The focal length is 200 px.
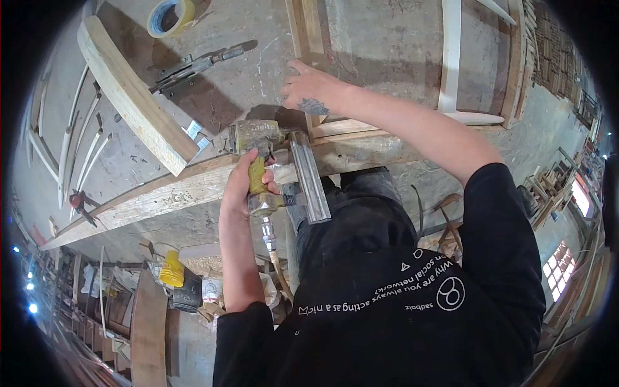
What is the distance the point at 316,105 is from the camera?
29.2cm

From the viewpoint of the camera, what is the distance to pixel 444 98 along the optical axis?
38.4 cm

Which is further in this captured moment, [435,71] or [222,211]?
[435,71]

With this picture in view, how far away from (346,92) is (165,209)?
1.859ft

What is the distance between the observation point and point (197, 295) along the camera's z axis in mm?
2128

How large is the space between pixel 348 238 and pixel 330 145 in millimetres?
206

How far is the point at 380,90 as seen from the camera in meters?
0.392

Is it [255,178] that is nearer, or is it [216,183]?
[255,178]

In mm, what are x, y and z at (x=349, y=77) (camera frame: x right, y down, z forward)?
(73, -273, 362)

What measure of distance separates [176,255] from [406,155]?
2.538m

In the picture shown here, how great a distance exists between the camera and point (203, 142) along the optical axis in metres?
0.404

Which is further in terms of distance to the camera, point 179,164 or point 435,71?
point 435,71

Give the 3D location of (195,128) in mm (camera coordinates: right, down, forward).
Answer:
(-281, -174, 376)

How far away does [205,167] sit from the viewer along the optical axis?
420 mm

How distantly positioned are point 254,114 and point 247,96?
0.154 ft

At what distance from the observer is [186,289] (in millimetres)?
2046

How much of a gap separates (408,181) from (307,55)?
1.648 metres

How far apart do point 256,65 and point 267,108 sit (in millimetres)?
103

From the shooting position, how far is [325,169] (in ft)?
1.537

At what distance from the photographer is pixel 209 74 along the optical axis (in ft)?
0.981

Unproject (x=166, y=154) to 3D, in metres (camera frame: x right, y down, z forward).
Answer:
(-0.283, -0.092, 0.288)
